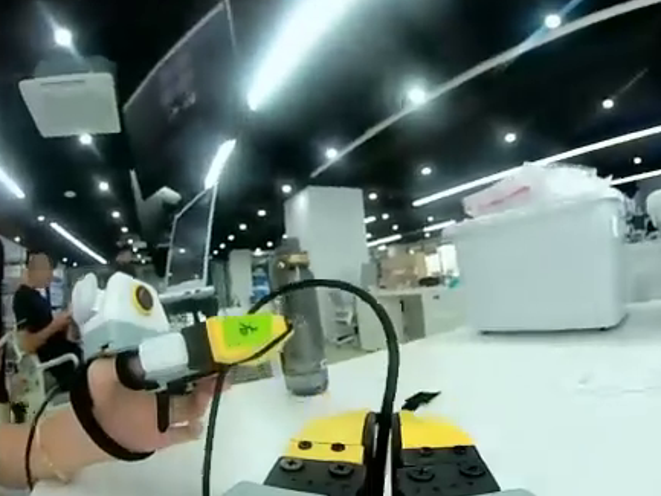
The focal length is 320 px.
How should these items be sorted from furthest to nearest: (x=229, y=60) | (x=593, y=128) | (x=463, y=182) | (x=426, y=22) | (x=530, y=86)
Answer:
(x=463, y=182)
(x=593, y=128)
(x=530, y=86)
(x=426, y=22)
(x=229, y=60)

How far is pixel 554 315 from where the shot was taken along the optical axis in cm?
53.4

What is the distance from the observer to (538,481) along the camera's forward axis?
0.15 m

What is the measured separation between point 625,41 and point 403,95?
257.8cm

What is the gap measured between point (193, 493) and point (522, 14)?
3.20 meters

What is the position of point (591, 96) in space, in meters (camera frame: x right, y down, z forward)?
(3.035, -1.917, 2.631)

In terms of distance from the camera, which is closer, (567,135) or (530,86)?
(530,86)

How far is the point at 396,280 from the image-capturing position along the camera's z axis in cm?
431.7

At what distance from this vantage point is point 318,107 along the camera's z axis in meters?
3.57

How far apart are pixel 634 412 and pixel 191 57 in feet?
3.51

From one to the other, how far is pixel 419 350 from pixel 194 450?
52.2 centimetres

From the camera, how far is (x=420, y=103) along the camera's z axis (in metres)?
3.13

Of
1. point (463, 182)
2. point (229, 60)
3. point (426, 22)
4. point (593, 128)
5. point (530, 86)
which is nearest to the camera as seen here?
point (229, 60)

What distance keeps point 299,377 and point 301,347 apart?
0.159ft

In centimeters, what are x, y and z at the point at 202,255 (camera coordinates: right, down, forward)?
(-29.6, 1.6, 70.2)

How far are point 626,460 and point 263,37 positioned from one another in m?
2.96

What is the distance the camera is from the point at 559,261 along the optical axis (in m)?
0.52

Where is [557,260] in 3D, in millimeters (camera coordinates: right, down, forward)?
(440, 22, 517)

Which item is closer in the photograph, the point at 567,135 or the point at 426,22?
the point at 426,22

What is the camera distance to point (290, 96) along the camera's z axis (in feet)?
11.02

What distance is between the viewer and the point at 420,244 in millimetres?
5256

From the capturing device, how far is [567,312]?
50.9 cm

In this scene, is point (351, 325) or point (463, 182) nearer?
point (351, 325)
